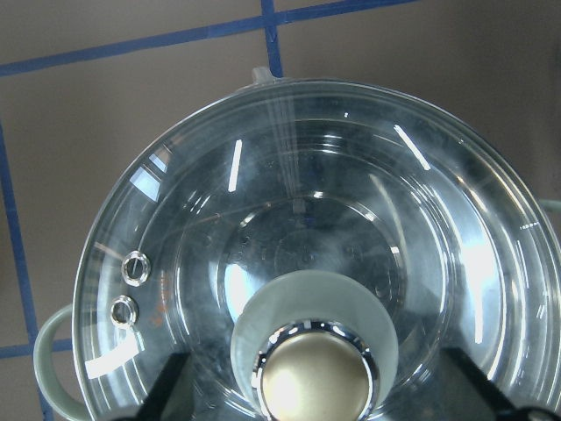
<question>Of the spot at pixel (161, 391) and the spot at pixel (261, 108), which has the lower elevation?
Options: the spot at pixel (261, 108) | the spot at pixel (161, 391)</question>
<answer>the spot at pixel (261, 108)</answer>
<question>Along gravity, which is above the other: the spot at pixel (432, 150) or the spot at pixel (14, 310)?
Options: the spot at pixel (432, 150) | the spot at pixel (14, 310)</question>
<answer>the spot at pixel (432, 150)</answer>
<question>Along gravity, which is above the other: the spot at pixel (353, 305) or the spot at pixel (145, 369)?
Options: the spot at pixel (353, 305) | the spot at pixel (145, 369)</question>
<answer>the spot at pixel (353, 305)</answer>
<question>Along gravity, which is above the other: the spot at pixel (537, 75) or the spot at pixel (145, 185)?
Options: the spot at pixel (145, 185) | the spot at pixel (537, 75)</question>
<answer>the spot at pixel (145, 185)</answer>
